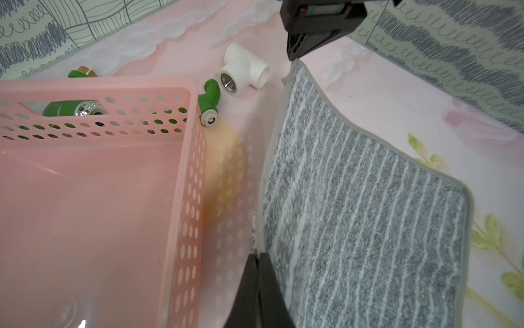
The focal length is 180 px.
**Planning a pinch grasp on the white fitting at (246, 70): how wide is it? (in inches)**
about 2.3 in

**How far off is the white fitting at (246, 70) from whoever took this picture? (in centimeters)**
about 23.9 cm

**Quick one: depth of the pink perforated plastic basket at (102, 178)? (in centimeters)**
about 20.5 cm

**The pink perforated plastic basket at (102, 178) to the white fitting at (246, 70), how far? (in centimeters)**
about 20.7 cm

